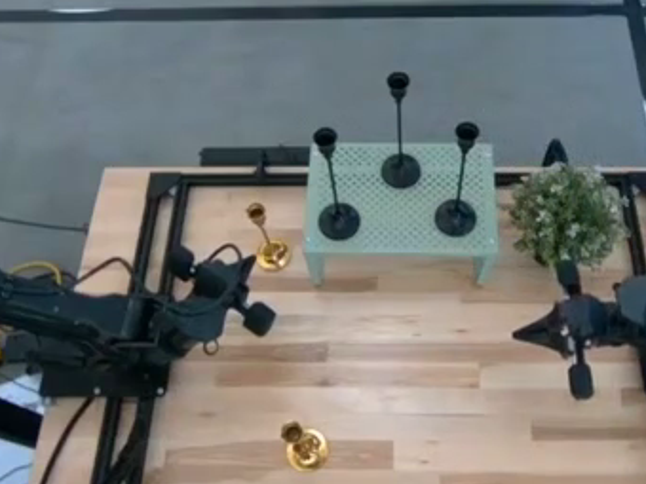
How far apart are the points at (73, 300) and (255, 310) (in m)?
0.244
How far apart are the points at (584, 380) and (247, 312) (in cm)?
48.7
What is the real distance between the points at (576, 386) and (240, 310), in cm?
49.9
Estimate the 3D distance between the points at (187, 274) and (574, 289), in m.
0.551
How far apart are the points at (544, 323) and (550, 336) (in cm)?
2.2
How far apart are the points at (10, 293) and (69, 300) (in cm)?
6.9
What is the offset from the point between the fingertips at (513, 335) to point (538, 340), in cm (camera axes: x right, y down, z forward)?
3.0, 0.5, -2.7
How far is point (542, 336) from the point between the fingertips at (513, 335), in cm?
4.5
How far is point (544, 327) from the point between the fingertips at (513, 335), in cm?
4.6
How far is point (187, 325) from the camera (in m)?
0.796
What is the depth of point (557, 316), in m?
0.842
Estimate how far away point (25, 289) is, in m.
0.798
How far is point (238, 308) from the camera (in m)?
0.924
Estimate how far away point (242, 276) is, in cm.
94.2
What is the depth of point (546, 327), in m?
0.865
